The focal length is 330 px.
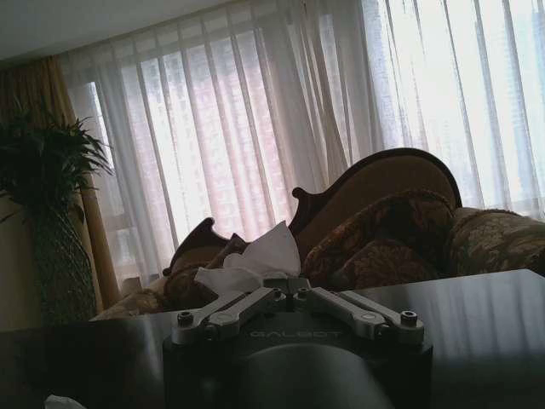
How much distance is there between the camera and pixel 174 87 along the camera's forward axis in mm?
2508

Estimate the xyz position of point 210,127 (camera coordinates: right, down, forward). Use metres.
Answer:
(-0.434, -0.596, 2.487)

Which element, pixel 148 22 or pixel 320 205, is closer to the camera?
pixel 320 205

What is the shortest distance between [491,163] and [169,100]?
7.559 ft

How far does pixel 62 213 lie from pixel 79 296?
0.530m

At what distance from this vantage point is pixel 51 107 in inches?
100.43

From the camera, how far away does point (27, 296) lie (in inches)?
101.13

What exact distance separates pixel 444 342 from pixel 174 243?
244.0 cm

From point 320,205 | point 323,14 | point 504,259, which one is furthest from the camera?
point 323,14

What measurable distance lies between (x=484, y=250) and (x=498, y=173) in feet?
4.429

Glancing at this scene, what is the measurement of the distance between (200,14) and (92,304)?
2.143m

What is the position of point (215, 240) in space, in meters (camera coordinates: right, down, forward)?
(-0.306, 0.195, 1.928)

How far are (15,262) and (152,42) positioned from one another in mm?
1984

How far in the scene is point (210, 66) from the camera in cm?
244.3

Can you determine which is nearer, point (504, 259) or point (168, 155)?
point (504, 259)

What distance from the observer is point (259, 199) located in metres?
2.473

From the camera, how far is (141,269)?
2.711 meters

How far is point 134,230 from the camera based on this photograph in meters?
2.688

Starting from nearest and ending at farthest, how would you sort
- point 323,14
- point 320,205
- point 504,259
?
point 504,259
point 320,205
point 323,14

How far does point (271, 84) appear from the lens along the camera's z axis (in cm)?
237.8

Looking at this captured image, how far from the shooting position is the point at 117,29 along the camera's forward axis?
2309 mm

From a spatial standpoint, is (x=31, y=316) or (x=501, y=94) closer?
(x=501, y=94)

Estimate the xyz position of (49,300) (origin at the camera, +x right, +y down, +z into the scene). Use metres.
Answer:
(-1.333, 0.569, 2.003)
